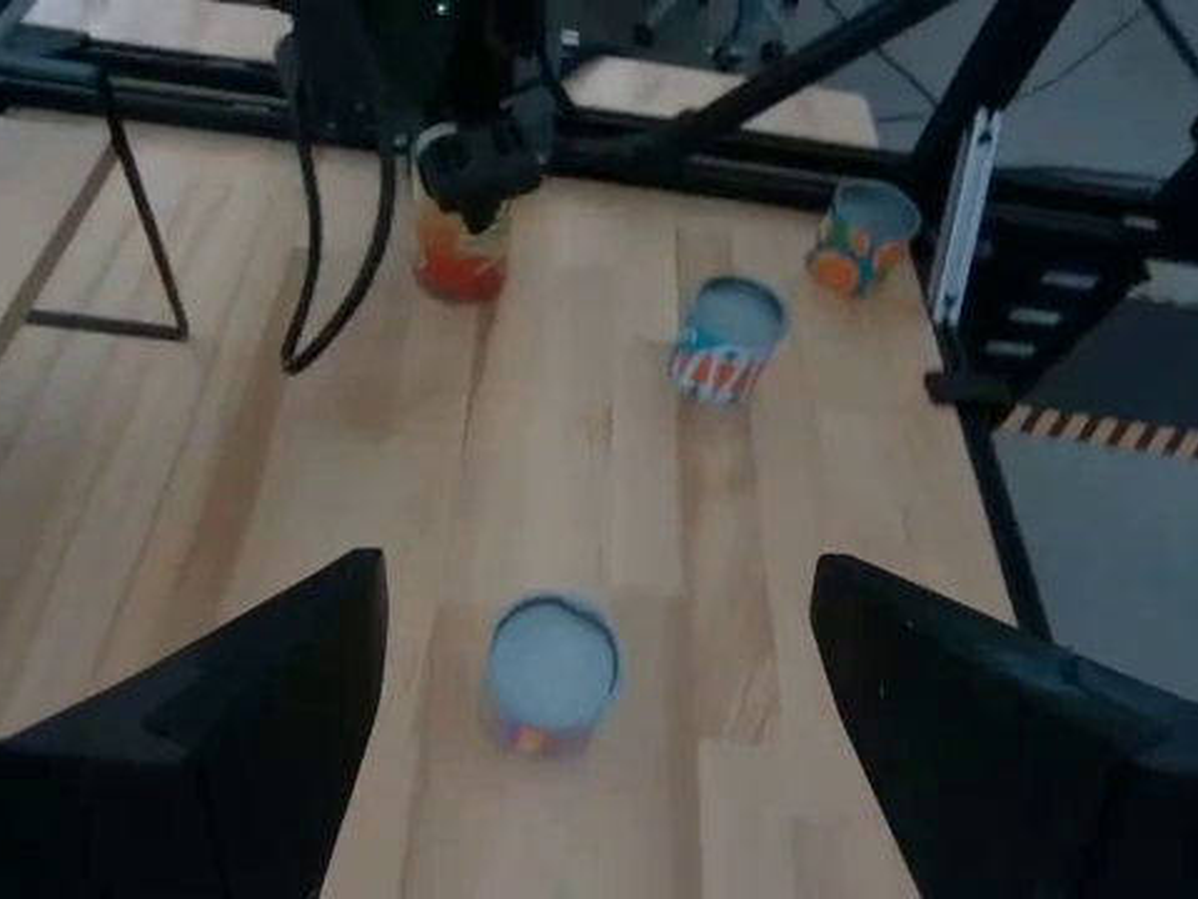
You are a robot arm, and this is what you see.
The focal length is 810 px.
Query: Checking: how far is the bluish-topped can near (557, 673) from my camera right now? A rough figure will do. Reply in plain English.
Result: From the look of it, the bluish-topped can near (557, 673) is 37 centimeters from the camera.
Query: Teleop here, how wide is the bluish-topped can near (557, 673) so I can set the jaws? A rough figure will do. Reply in plain English.
Result: The span of the bluish-topped can near (557, 673) from edge to edge is 6 centimeters.
